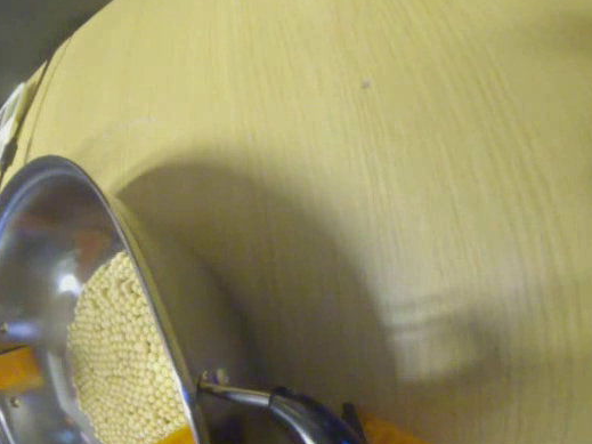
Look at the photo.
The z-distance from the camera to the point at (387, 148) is 6.1 inches.
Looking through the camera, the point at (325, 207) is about 6.4 inches away.
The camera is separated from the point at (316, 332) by 6.1 inches.
